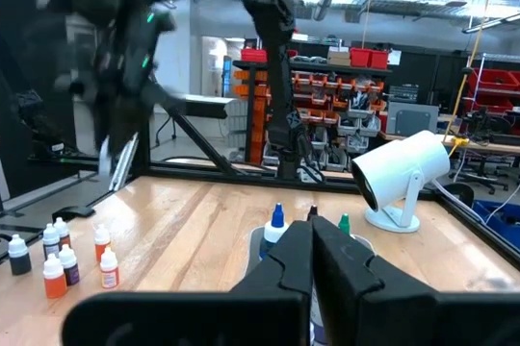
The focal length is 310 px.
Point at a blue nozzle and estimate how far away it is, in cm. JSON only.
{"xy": [276, 222], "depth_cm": 33.3}
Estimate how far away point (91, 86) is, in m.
0.379
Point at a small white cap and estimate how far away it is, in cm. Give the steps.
Pixel: (52, 269)
Edges: (53, 254), (53, 278)
Apparent size = 278 − 254 = 24 px
Physical size ≈ 2.6 cm
Distance = focal length × physical size ÷ apparent size = 310 × 2.6 ÷ 24 = 33.6 cm
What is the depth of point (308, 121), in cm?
228.8
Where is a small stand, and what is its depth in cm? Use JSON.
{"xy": [395, 219], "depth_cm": 58.9}
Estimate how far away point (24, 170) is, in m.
2.464
